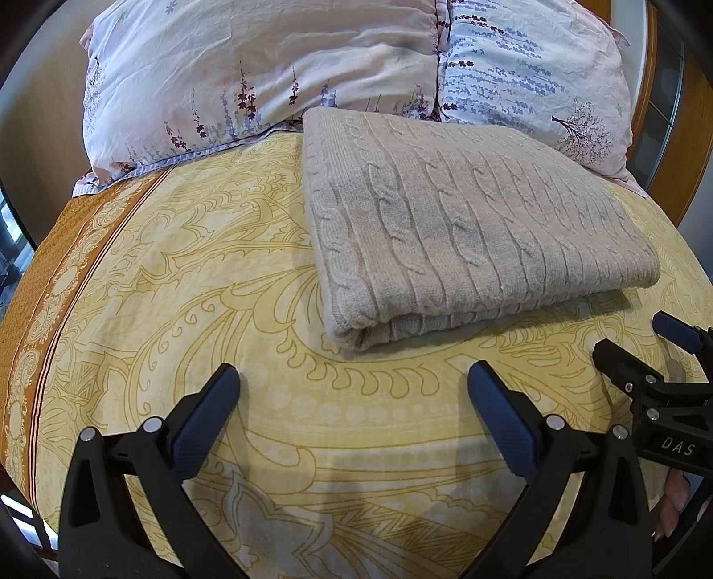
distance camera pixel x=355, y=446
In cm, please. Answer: 9.4 centimetres.
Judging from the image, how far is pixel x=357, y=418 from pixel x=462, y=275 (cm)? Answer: 7.2 centimetres.
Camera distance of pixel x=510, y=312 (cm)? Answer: 12.9 centimetres.
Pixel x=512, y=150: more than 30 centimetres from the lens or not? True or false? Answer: False.
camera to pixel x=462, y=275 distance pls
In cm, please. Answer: 10.8 centimetres.
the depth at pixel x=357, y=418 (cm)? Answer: 10.1 centimetres.
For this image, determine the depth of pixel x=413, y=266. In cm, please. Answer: 10.9 centimetres.
